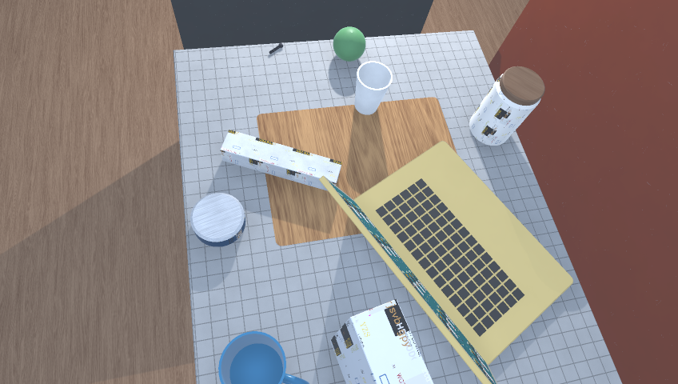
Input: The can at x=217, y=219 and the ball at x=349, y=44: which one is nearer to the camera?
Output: can
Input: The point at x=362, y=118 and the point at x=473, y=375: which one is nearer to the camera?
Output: point at x=473, y=375
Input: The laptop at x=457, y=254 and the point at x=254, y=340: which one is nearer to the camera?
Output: point at x=254, y=340
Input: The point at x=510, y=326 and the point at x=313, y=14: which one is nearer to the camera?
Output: point at x=510, y=326
